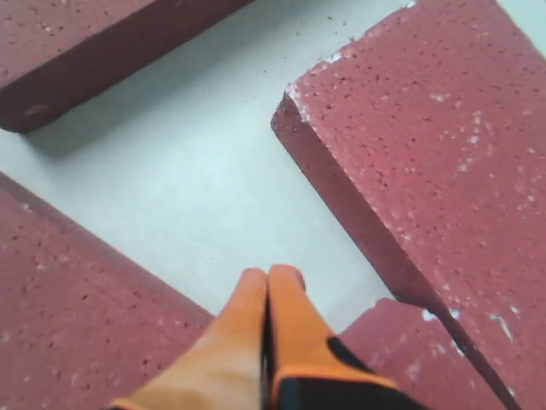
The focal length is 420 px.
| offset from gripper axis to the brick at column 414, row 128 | 6 cm right, 3 cm up |
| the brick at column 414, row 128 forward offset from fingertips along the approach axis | 8 cm |
